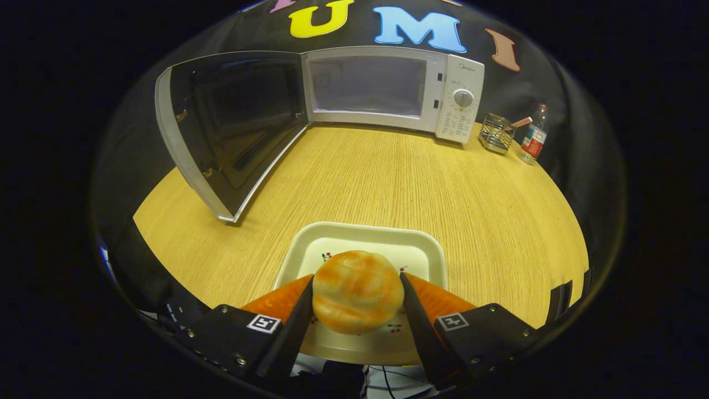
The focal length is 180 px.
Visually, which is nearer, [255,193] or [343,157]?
[255,193]

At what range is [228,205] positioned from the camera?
0.182m

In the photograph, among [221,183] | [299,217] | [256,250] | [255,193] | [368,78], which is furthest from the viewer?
[368,78]

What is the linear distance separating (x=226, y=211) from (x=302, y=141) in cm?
25.6

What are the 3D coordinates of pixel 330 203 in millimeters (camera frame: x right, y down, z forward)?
(-38, -5, 239)

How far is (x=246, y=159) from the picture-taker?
0.679ft

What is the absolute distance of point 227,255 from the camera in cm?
18.2

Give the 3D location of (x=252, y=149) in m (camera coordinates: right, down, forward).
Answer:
(-0.155, -0.095, 0.219)

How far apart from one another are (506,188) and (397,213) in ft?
0.783

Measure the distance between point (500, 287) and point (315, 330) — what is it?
20.9 centimetres

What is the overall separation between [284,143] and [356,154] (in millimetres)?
142

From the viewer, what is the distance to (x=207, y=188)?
148mm

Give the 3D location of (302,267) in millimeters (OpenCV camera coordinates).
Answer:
(-59, 72, 173)

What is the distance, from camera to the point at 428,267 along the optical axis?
6.72 inches

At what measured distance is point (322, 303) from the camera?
0.103m

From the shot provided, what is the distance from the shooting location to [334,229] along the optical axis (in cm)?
18.8

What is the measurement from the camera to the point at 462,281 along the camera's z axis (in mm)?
159

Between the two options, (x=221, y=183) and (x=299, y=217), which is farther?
(x=299, y=217)

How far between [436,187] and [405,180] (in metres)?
0.050

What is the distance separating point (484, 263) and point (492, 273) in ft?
0.061

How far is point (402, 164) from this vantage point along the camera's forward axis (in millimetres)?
297

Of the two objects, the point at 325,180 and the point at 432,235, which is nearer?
the point at 432,235

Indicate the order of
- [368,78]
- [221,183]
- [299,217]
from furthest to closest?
[368,78]
[299,217]
[221,183]
